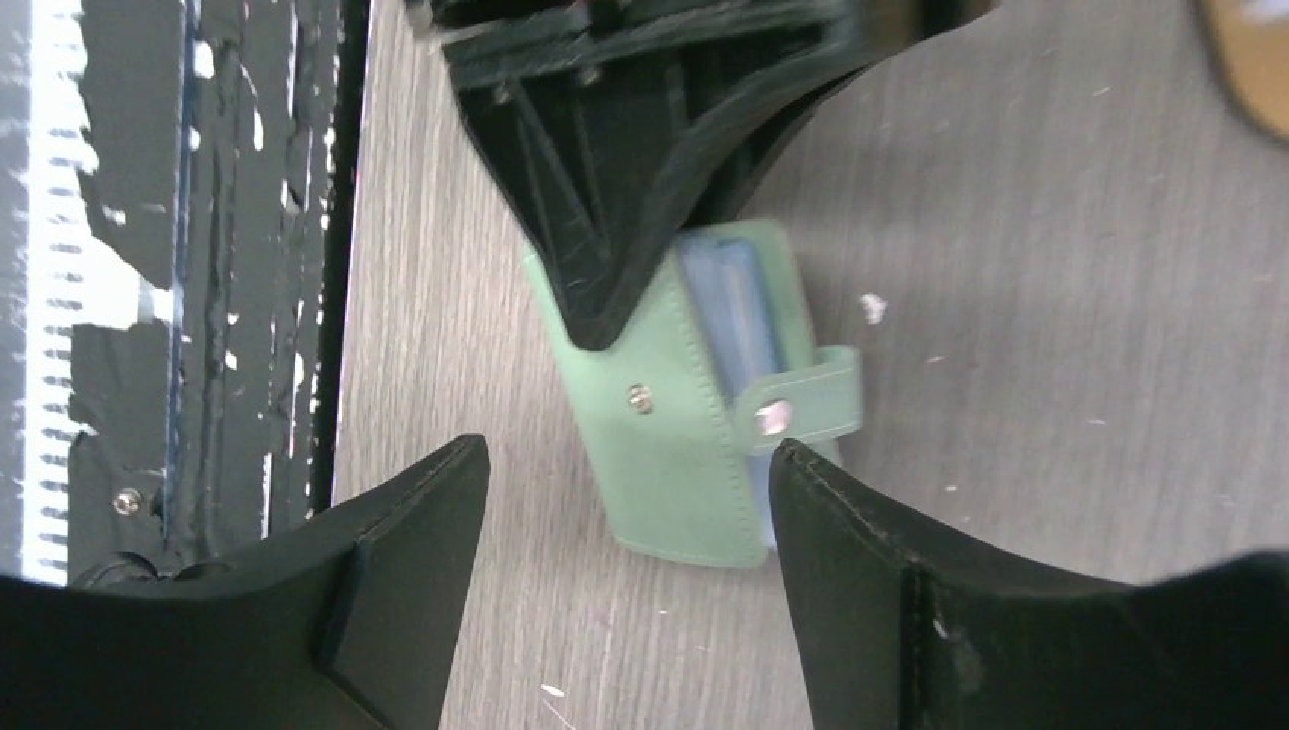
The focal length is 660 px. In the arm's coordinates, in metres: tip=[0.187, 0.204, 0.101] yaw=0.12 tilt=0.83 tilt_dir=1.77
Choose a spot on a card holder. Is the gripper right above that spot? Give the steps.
Card holder: pixel (674, 432)
Spot straight below the gripper: (637, 430)
Gap right in the picture ≈ 0.011 m
Gap up in the picture ≈ 0.001 m
Picture right, in the arm's axes = (cos(yaw), sin(yaw)) = (cos(0.12), sin(0.12)) = (0.993, 0.120)
Picture up, in the arm's axes = (-sin(yaw), cos(yaw)) = (-0.120, 0.993)
Move = gap right × picture right + gap up × picture up = 0.011 × (0.993, 0.120) + 0.001 × (-0.120, 0.993) = (0.011, 0.002) m
New position = tip + move = (0.187, 0.204) + (0.011, 0.002) = (0.198, 0.206) m
Length of the move = √(0.011² + 0.002²) = 0.011 m
Lined up (within 0.02 m)? 0.011 < 0.02, so yes
